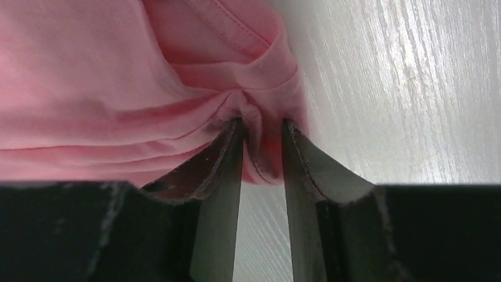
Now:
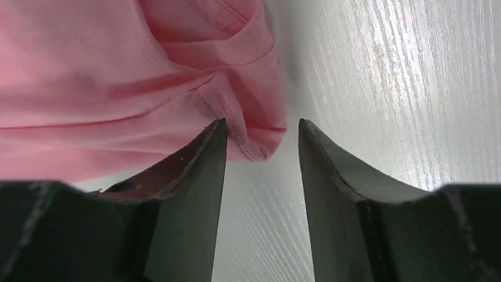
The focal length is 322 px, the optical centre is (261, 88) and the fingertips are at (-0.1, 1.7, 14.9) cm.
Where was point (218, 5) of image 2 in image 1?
[236, 26]
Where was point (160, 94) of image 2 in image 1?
[173, 118]
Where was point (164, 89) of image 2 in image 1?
[177, 113]
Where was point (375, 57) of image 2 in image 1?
[405, 80]
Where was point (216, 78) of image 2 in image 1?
[233, 101]
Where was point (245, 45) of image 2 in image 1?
[267, 70]
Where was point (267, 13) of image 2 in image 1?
[287, 33]
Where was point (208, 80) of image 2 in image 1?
[225, 103]
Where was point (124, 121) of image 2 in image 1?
[136, 145]
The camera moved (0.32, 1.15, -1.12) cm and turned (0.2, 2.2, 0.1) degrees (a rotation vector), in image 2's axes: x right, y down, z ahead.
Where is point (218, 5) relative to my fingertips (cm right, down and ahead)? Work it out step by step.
In image 1: (236, 26)
Lens distortion: small
Corrected for the turn = (236, 26) rotated by (-0.2, -2.2, -0.1) degrees = (223, 27)
Shift in y = 27 − 5 = 22 px
Pixels from centre = 27 − 88 = -61 px
Depth = (focal length × move down − pixels from centre × move ahead) ÷ shift = (322 × 1.15 − (-61) × (-1.12)) ÷ 22 = (370.3 − 68.32) ÷ 22 = 301.98 ÷ 22 = 13.7 cm
Right of the camera = (x − centre x) × depth ÷ focal length = (218 − 261) × 13.7 ÷ 322 = -1.8 cm
Down from the camera = (y − centre y) × depth ÷ focal length = (5 − 88) × 13.7 ÷ 322 = -3.5 cm
Offset = (right, down, depth) − fingertips = (-1.8, -3.5, 13.7) − (-0.1, 1.7, 14.9) = (-1.7, -5.2, -1.2) cm
Between the fingers? no
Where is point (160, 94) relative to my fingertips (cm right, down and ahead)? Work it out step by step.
In image 1: (173, 118)
Lens distortion: small
Corrected for the turn = (173, 118) rotated by (-0.2, -2.2, -0.1) degrees = (160, 120)
Shift in y = 120 − 94 = 26 px
Pixels from centre = 120 − 88 = 32 px
Depth = (focal length × move down − pixels from centre × move ahead) ÷ shift = (322 × 1.15 − 32 × (-1.12)) ÷ 26 = (370.3 − (-35.84)) ÷ 26 = 406.14 ÷ 26 = 15.6 cm
Right of the camera = (x − centre x) × depth ÷ focal length = (160 − 261) × 15.6 ÷ 322 = -4.9 cm
Down from the camera = (y − centre y) × depth ÷ focal length = (94 − 88) × 15.6 ÷ 322 = 0.3 cm
Offset = (right, down, depth) − fingertips = (-4.9, 0.3, 15.6) − (-0.1, 1.7, 14.9) = (-4.8, -1.4, 0.7) cm
Between the fingers? no
